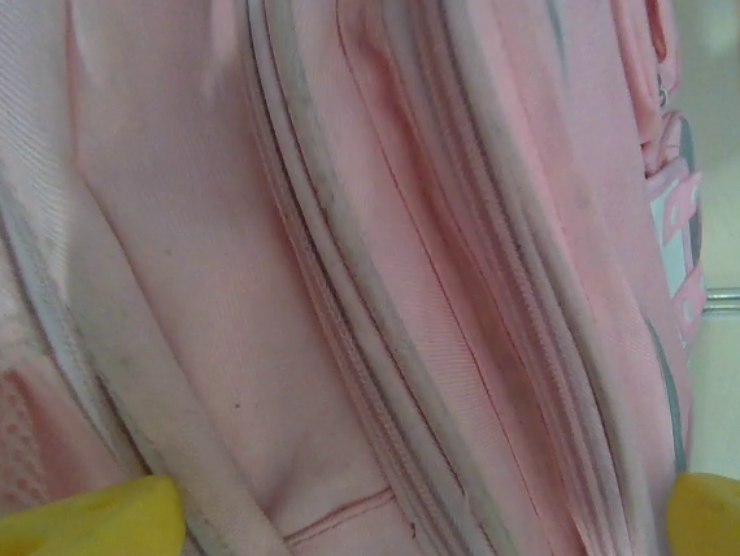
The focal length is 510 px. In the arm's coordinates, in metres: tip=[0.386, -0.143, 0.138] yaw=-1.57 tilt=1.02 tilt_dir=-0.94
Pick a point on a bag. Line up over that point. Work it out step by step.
Bag: pixel (342, 278)
Going straight down, the gripper lands at: (305, 475)
Offset right in the picture ~ -0.006 m (measured in the arm's xy plane; from this camera angle, the point appears right of the landing spot)
Offset up in the picture ~ 0.042 m
Picture right, in the arm's axes = (cos(yaw), sin(yaw)) = (cos(-1.57), sin(-1.57)) = (0.001, -1.000)
Picture up, in the arm's axes = (-sin(yaw), cos(yaw)) = (1.000, 0.001)
Move = offset right * picture right + offset up * picture up = -0.006 * (0.001, -1.000) + 0.042 * (1.000, 0.001) = (0.042, 0.006) m
New position = tip + move = (0.386, -0.143) + (0.042, 0.006) = (0.428, -0.137) m
Distance to move = sqrt(0.042**2 + 0.006**2) = 0.042 m
Lined up before the move (within 0.02 m)? 0.042 >= 0.02, so no
